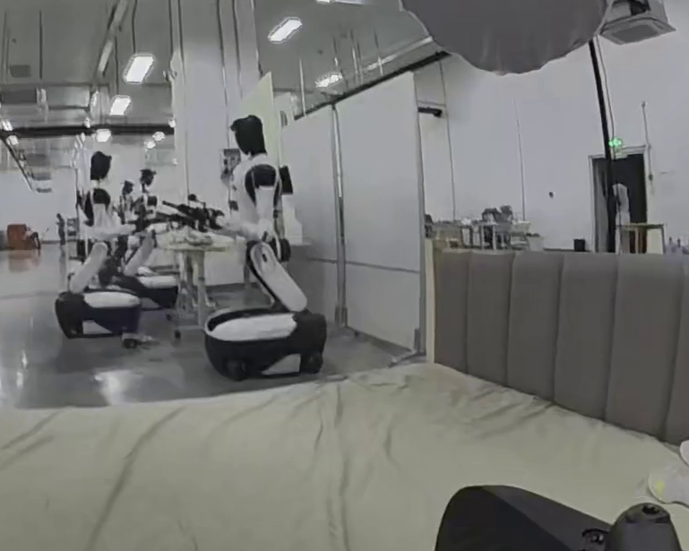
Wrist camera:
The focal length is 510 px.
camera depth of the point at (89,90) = 768.4 centimeters
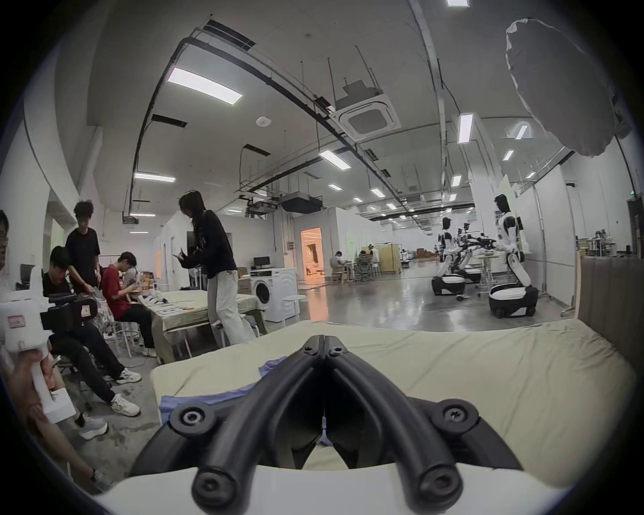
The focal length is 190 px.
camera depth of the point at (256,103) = 392.6 centimeters
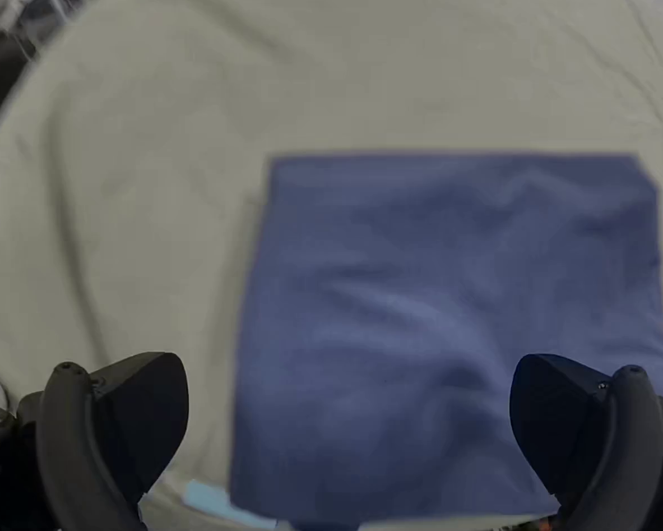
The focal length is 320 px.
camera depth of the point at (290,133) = 19.9 centimeters
